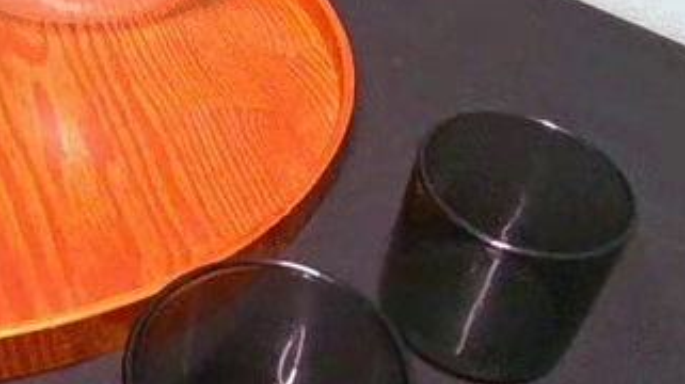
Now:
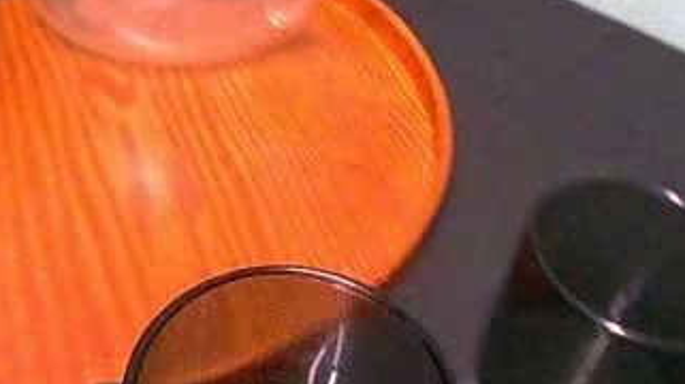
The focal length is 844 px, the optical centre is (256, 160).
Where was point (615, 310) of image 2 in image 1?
[503, 231]
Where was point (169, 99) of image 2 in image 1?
[81, 56]
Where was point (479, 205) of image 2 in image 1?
[382, 148]
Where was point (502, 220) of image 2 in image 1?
[404, 160]
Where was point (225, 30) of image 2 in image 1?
out of view
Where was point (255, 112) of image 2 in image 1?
[166, 67]
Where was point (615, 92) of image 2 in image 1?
[512, 40]
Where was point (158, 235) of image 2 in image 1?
[72, 186]
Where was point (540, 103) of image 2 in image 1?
[442, 51]
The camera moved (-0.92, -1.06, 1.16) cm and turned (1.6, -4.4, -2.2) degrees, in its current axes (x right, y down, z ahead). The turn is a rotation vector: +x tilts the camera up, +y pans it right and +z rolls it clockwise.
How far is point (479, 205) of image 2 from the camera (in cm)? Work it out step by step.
Match in image 1: (382, 148)
Lens distortion: small
Without the rotation = (382, 148) rotated by (-1.6, 4.4, 2.2) degrees = (449, 178)
Disparity in x = 449 - 479 = -30 px
Pixels from centre = 449 - 256 = 193 px
Depth = (focal length * move right - pixels from centre * move ahead) / disparity = (844 * (-0.92) - 193 * 1.16) / (-30) = (-776.48 - 223.88) / (-30) = -1000.36 / (-30) = 33.3 cm
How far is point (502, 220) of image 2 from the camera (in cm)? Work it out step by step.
Match in image 1: (404, 160)
Lens distortion: small
Without the rotation = (404, 160) rotated by (-1.6, 4.4, 2.2) degrees = (471, 191)
Disparity in x = 471 - 502 = -31 px
Pixels from centre = 471 - 256 = 215 px
Depth = (focal length * move right - pixels from centre * move ahead) / disparity = (844 * (-0.92) - 215 * 1.16) / (-31) = (-776.48 - 249.4) / (-31) = -1025.88 / (-31) = 33.1 cm
